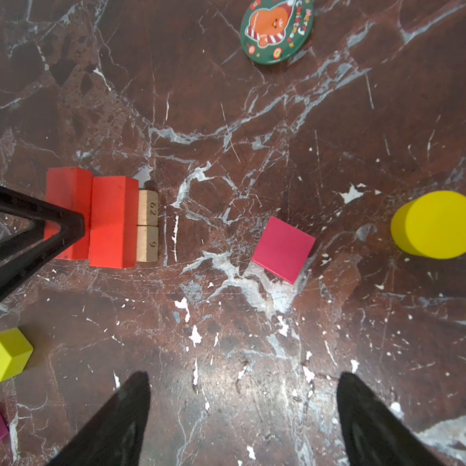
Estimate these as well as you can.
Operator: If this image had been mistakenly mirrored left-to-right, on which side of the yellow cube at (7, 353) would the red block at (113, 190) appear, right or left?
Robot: Left
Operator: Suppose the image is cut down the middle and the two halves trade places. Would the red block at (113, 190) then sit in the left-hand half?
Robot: No
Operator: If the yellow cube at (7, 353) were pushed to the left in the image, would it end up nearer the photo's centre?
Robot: No
